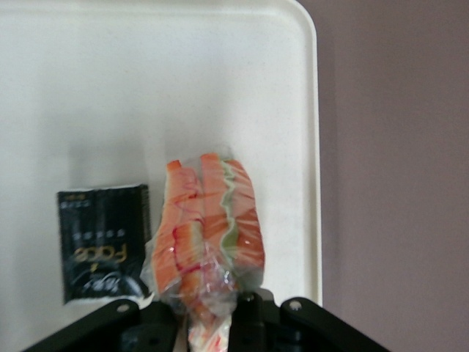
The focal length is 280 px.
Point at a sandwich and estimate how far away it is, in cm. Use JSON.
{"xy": [209, 235], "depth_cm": 12.0}
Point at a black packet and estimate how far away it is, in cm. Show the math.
Pixel: (98, 253)
Edges: (102, 189), (109, 297)
Size in pixels = √((109 - 102)² + (297 - 189)²) = 108 px
Real size ≈ 6.8 cm
Distance from the camera = focal length × real size / size in pixels = 280 × 6.8 / 108 = 17.6 cm
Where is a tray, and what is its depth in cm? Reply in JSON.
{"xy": [146, 73], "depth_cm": 20.9}
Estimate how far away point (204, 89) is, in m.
0.211
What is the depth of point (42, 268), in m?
0.199
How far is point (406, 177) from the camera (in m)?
0.219
